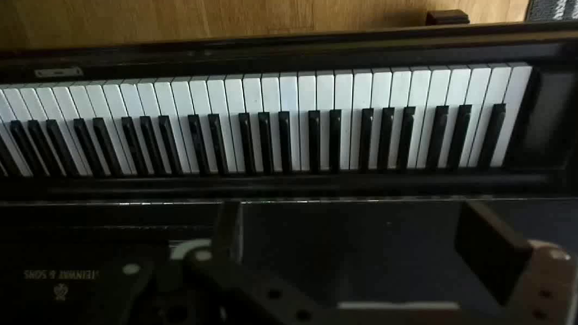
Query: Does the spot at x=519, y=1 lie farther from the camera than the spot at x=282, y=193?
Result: yes
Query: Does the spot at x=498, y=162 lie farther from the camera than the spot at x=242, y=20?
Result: no
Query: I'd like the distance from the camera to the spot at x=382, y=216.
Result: 528mm
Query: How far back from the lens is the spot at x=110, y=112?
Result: 546mm
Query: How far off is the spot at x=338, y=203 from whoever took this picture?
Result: 545mm
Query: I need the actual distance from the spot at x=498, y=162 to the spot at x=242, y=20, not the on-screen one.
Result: 899mm
